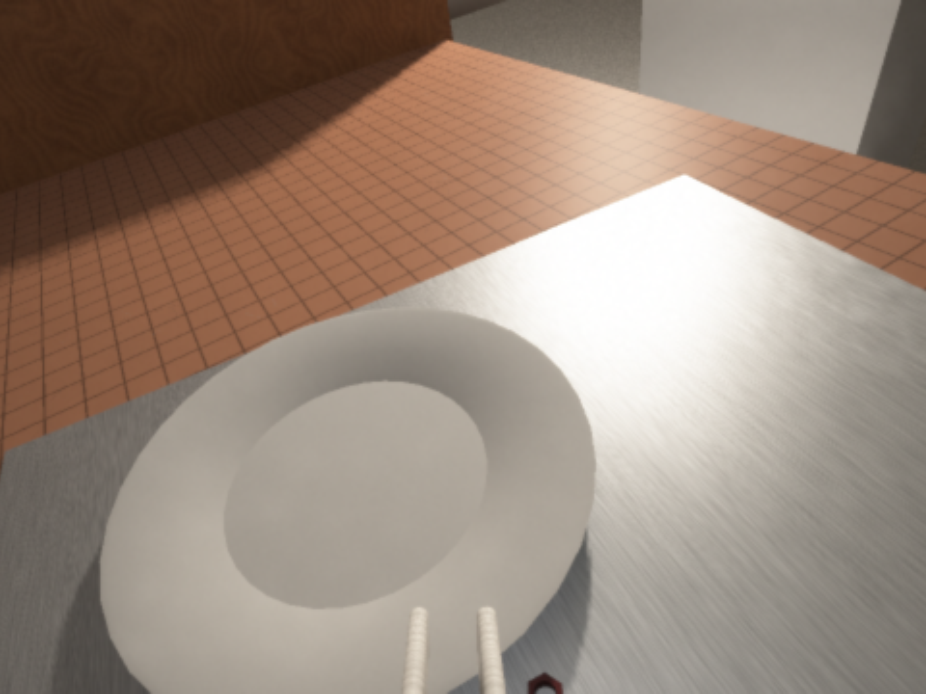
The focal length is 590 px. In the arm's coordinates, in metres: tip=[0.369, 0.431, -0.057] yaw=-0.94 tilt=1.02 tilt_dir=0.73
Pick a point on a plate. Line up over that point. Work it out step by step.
Plate: at (348, 509)
Where the gripper would land if lowered straight down: (461, 651)
Error right in the picture ≈ -0.043 m
Error up in the picture ≈ 0.058 m
Picture right, in the arm's axes = (cos(yaw), sin(yaw)) = (cos(-0.94), sin(-0.94)) = (0.590, -0.808)
Picture up, in the arm's axes = (-sin(yaw), cos(yaw)) = (0.808, 0.590)
Move = error right × picture right + error up × picture up = -0.043 × (0.590, -0.808) + 0.058 × (0.808, 0.590) = (0.021, 0.069) m
Target = tip + move = (0.369, 0.431) + (0.021, 0.069) = (0.390, 0.500) m
Distance to move = √(0.021² + 0.069²) = 0.072 m
Lined up before moving (within 0.02 m)? 0.072 ≥ 0.02, so no
